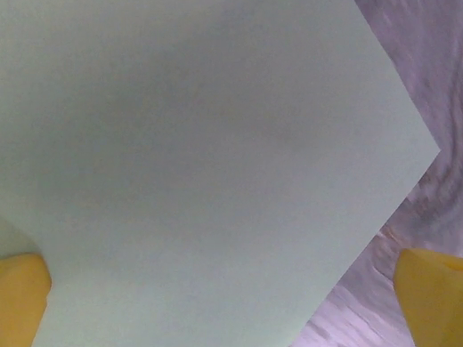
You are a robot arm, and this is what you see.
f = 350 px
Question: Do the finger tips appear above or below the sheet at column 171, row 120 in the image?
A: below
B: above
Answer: A

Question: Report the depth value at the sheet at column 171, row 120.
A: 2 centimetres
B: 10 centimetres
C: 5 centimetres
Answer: B

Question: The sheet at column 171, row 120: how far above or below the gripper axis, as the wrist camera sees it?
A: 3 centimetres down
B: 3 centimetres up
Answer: B

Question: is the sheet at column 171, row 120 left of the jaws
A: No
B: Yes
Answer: B

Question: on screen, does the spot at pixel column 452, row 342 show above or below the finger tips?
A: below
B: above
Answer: A

